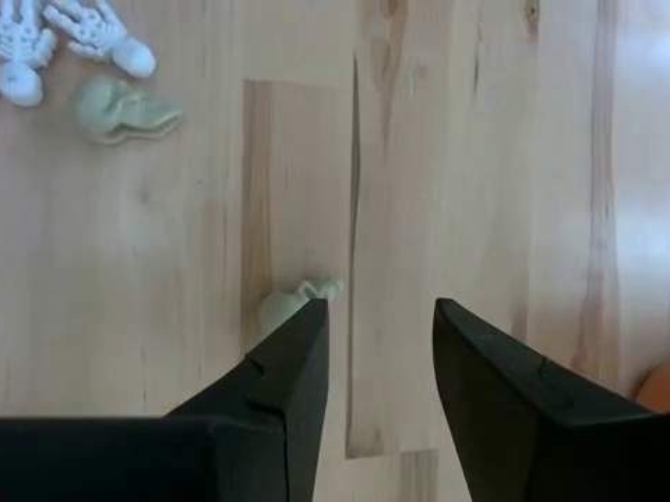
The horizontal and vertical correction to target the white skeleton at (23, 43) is 116 millimetres left and 66 millimetres up.
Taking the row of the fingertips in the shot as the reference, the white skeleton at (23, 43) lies above it.
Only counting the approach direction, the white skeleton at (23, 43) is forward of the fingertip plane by 64 millimetres.
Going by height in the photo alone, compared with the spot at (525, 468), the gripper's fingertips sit higher.
